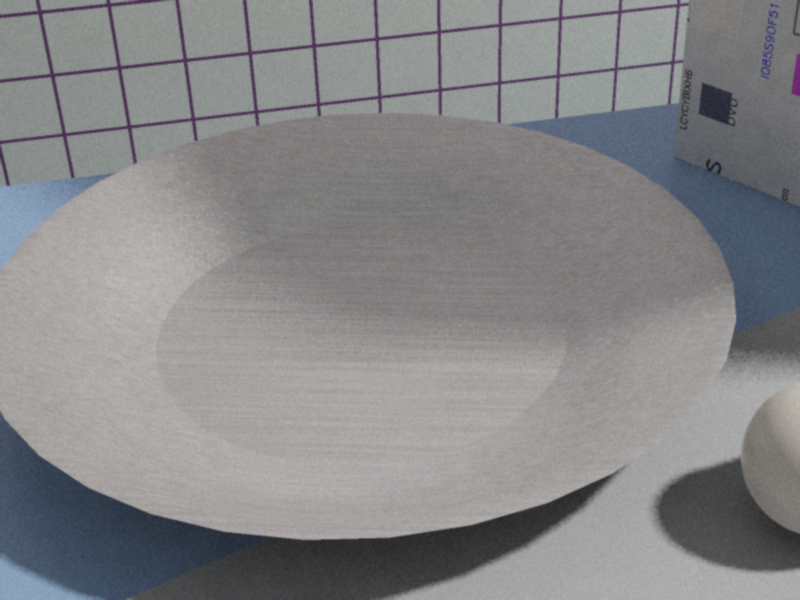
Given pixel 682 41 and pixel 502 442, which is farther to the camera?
pixel 682 41

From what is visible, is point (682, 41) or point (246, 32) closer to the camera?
point (246, 32)

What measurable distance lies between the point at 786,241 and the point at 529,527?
0.504 feet

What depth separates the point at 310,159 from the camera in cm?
41.7

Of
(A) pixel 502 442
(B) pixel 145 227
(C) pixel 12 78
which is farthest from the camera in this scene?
(C) pixel 12 78

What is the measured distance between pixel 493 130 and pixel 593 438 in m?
0.149

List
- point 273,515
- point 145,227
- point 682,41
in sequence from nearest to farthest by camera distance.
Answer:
point 273,515 < point 145,227 < point 682,41

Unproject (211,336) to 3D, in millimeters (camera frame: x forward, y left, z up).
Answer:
(356, 52, -10)

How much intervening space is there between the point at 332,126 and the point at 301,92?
0.812 feet

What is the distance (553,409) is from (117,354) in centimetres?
11.7

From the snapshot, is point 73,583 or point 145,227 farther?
point 145,227

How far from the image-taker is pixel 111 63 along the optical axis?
25.00 inches

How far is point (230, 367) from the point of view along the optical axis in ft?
1.127

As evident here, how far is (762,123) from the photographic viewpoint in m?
0.411

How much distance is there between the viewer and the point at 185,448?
31.0 cm

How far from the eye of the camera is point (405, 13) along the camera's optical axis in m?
0.652

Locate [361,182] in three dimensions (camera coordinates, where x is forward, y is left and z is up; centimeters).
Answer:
(41.2, 1.2, 3.8)

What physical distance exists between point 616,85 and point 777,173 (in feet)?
0.970

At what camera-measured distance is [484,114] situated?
2.275 feet

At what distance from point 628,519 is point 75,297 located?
163 millimetres

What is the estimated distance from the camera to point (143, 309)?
36.3 centimetres

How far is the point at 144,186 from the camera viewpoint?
398 mm

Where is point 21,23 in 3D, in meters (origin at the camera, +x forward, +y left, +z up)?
(0.615, 0.182, 0.133)
